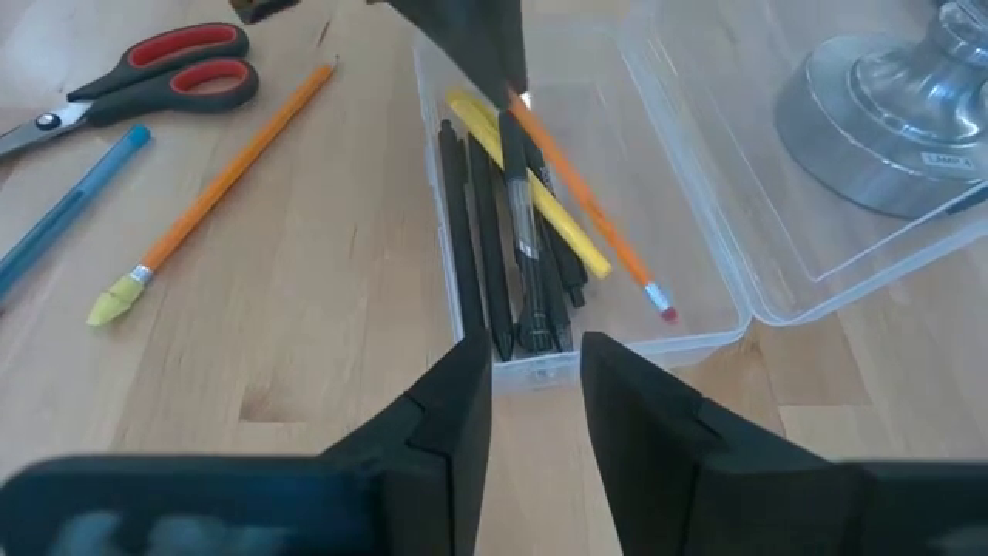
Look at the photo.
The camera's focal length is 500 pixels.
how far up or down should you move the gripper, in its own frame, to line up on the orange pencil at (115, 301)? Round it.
Down: 3 cm.
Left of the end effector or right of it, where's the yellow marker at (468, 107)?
Left.
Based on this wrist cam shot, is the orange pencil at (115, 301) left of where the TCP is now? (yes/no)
Yes.
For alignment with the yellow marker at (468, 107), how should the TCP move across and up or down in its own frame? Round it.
Left: 3 cm, up: 5 cm.
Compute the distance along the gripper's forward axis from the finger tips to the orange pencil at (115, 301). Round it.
10 cm.
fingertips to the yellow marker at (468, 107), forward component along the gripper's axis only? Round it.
20 cm.
